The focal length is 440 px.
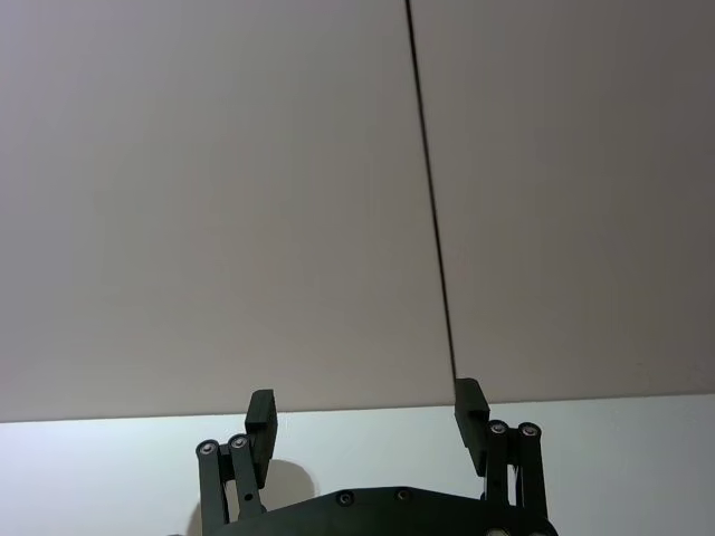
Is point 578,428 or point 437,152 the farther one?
point 578,428

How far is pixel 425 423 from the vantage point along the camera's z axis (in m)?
0.478

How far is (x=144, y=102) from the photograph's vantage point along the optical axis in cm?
38.6

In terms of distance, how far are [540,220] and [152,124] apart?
0.358 m

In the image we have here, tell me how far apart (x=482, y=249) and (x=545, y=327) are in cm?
11.1

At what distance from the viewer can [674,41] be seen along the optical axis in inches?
12.32

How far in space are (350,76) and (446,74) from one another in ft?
0.251

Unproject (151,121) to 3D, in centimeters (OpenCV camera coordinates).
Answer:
(-18.4, -13.3, 39.4)

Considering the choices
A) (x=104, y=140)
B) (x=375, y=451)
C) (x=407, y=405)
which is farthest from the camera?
(x=407, y=405)

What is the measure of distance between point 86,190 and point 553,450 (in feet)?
1.719

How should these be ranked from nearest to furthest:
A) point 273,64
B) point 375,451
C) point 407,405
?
1. point 273,64
2. point 375,451
3. point 407,405

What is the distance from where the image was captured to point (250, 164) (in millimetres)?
401

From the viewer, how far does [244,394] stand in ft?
1.751

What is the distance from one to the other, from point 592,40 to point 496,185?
125mm

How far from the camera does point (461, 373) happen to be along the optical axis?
0.480m

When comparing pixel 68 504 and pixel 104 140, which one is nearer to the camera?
pixel 104 140

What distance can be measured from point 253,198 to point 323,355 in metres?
0.191

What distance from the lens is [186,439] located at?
0.524 m

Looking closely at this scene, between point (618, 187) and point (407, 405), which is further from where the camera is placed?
point (407, 405)

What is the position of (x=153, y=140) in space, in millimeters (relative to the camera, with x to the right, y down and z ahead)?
(-186, -118, 402)

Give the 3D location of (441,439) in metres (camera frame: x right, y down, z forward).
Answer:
(0.089, 0.178, 0.457)

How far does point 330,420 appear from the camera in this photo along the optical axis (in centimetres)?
50.9

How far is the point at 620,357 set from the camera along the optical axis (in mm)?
444
